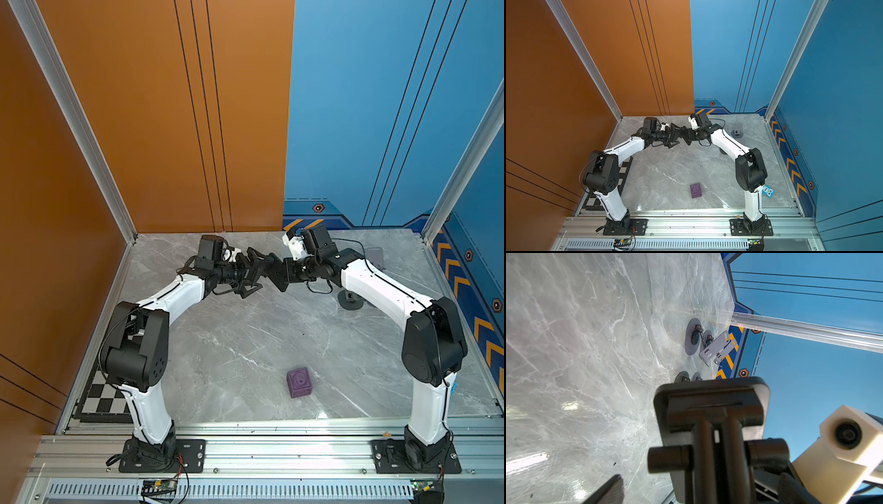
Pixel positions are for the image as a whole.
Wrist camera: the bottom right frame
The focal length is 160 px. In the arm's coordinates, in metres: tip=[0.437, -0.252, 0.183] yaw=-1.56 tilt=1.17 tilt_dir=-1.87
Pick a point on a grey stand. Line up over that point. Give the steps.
Grey stand: at (715, 348)
Where the gripper would land: (536, 400)
Gap right in the image ≈ 0.288 m
Gap up in the image ≈ -0.080 m, ignoring height (the point only appears above the landing spot because of the viewpoint)
Image right, in the arm's axes = (cos(yaw), sin(yaw)) = (cos(-1.56), sin(-1.56)) = (0.011, -1.000)
Image up, in the arm's axes = (-sin(yaw), cos(yaw)) = (1.000, 0.011)
Move = gap right × image right + gap up × image up = 0.288 × (0.011, -1.000) + (-0.080) × (1.000, 0.011) = (-0.077, -0.289) m
Goal = tip + move = (0.437, -0.252) + (-0.077, -0.289) = (0.360, -0.541) m
Distance to move = √((-0.077)² + (-0.289)²) = 0.299 m
Lined up to begin with (within 0.02 m)? 0.299 ≥ 0.02, so no
